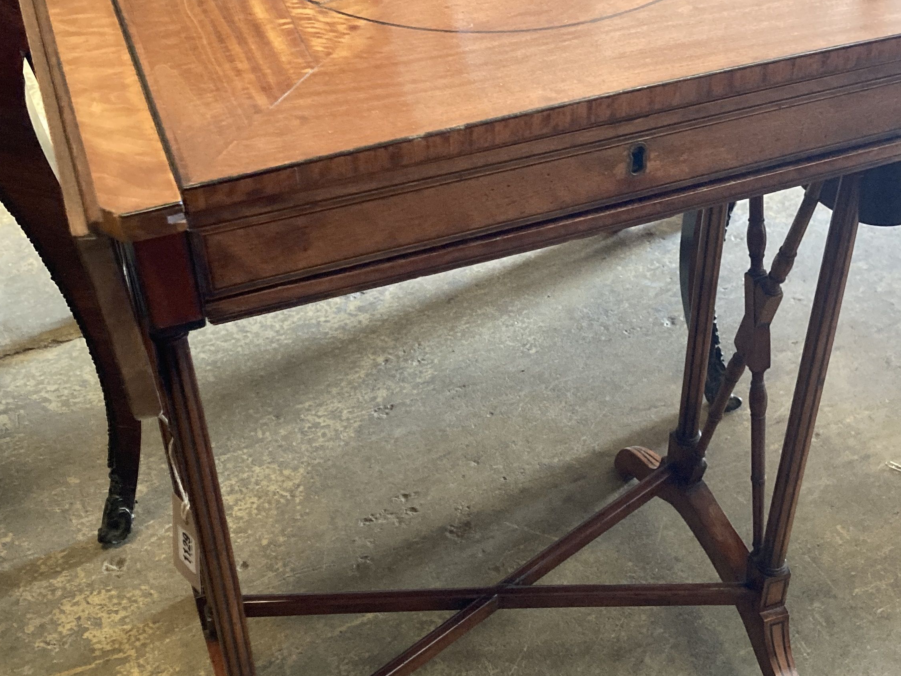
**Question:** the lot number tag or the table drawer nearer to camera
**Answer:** table drawer

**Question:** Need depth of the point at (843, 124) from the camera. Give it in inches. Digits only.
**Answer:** 38.9

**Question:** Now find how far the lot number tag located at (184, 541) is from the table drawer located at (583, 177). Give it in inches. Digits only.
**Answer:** 13.8

